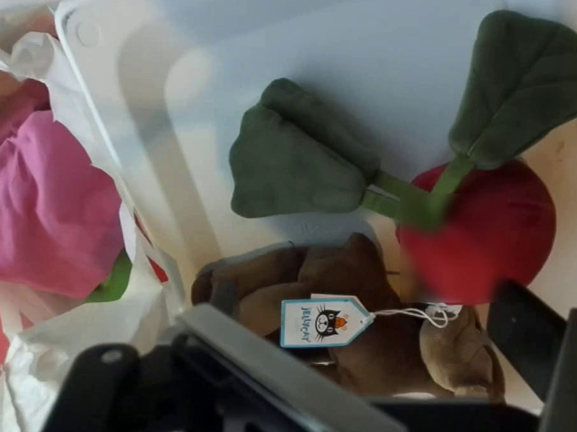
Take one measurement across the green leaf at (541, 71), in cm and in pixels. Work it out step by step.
True span: about 6.3 cm
Endpoints: (518, 154), (555, 23)
Span in pixels = sqrt((555 - 518)^2 + (154 - 23)^2) = 136 px
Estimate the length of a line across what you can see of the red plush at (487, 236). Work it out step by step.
True span: about 7.4 cm
Endpoints: (425, 284), (548, 191)
Span in pixels = sqrt((548 - 425)^2 + (284 - 191)^2) = 154 px
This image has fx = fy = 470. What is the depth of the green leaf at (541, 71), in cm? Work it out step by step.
Distance = focal length * true span / span in pixels = 470 * 6.3 / 136 = 21.8 cm
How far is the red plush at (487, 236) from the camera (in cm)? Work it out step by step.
Distance = focal length * true span / span in pixels = 470 * 7.4 / 154 = 22.6 cm
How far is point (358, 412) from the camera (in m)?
0.081
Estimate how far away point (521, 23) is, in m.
0.216
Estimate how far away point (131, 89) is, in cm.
26.1
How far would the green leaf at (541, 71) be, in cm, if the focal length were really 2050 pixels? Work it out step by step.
Distance = focal length * true span / span in pixels = 2050 * 6.3 / 136 = 95.0 cm
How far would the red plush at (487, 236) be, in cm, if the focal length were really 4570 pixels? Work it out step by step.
Distance = focal length * true span / span in pixels = 4570 * 7.4 / 154 = 219.6 cm
